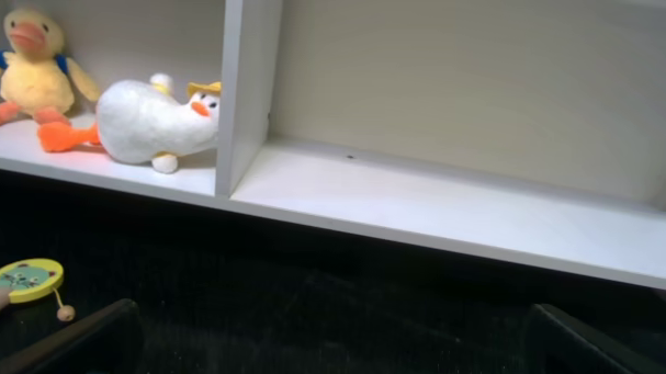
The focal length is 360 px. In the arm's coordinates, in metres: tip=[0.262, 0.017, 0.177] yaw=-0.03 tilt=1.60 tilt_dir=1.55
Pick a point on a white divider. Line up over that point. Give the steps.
White divider: pixel (243, 99)
Spot straight below the gripper: below the image
Error right in the image ≈ -0.064 m
Error up in the image ≈ 0.225 m
Image right, in the arm's axes = (cos(yaw), sin(yaw)) = (cos(-0.03), sin(-0.03)) = (1.000, -0.030)
Image up, in the arm's axes = (-sin(yaw), cos(yaw)) = (0.030, 1.000)
Move = error right × image right + error up × image up = -0.064 × (1.000, -0.030) + 0.225 × (0.030, 1.000) = (-0.057, 0.227) m
New position = tip + move = (0.262, 0.017) + (-0.057, 0.227) = (0.205, 0.244) m
Length of the move = √((-0.057)² + 0.227²) = 0.234 m
Lined up to begin with (within 0.02 m)? 0.234 ≥ 0.02, so no
